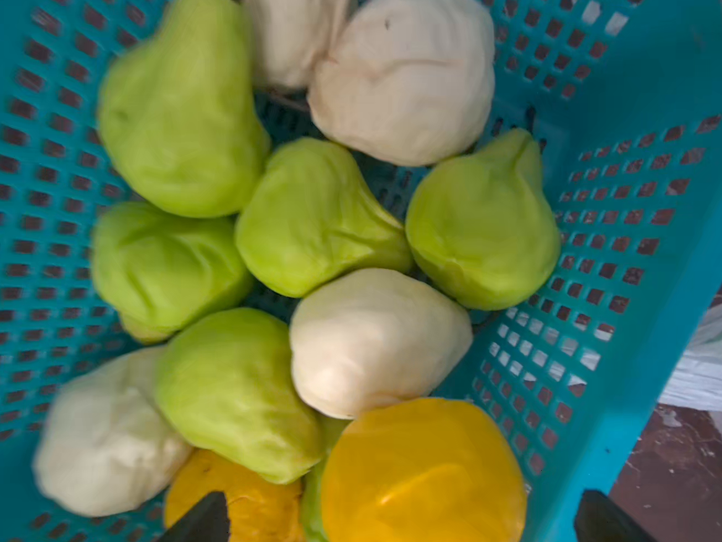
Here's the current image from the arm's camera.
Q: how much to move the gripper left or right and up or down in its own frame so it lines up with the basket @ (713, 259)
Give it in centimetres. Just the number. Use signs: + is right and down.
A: [9.2, -4.8]
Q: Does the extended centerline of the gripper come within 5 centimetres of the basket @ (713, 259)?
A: nope
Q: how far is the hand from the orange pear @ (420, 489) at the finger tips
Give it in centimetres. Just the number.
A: 1.3
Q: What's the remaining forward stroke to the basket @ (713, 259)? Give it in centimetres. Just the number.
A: 4.3
